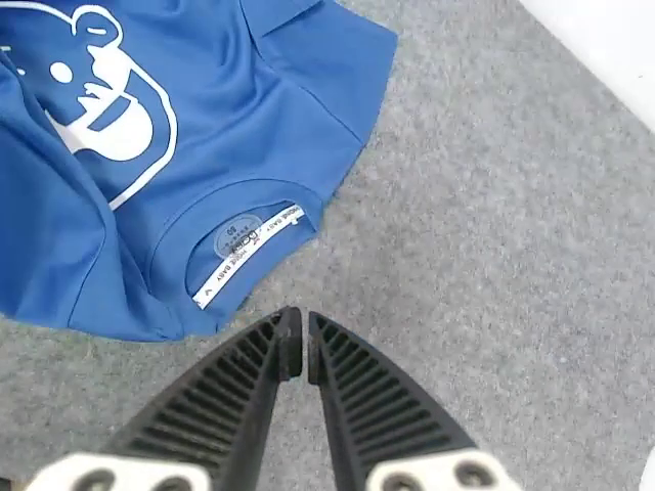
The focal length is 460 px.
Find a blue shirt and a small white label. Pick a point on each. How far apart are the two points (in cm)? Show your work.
Blue shirt: pixel (182, 135), depth ≈ 29.7 cm
Small white label: pixel (288, 217), depth ≈ 32.1 cm
Difference in the image plane ≈ 8.3 cm
Depth difference = 32.1 - 29.7 = 2.4 cm
Straight-line distance = √(difference in the image plane² + depth difference²) = √(8.3² + 2.4²) = 8.6 cm
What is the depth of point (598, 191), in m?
0.460
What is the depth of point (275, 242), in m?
0.315
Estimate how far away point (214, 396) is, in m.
0.095
